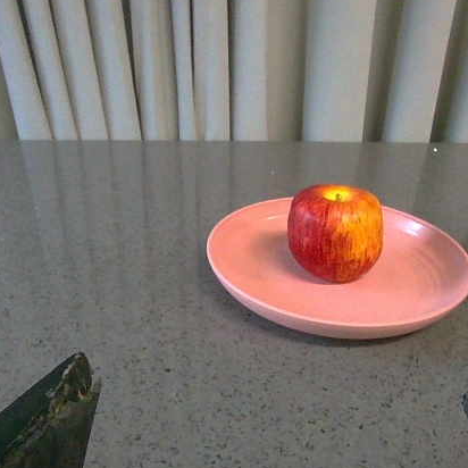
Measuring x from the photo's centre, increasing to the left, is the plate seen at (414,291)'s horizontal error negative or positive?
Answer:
negative
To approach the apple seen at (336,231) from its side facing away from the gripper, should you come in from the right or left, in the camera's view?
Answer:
right
